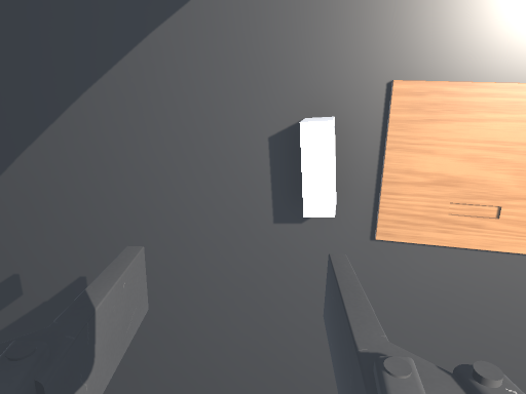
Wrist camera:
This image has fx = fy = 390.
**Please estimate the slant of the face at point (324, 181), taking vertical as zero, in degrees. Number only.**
90

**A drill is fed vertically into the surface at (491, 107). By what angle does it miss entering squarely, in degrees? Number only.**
0

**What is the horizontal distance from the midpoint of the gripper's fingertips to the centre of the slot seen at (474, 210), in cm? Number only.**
17.7

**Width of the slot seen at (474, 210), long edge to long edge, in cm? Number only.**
1.3

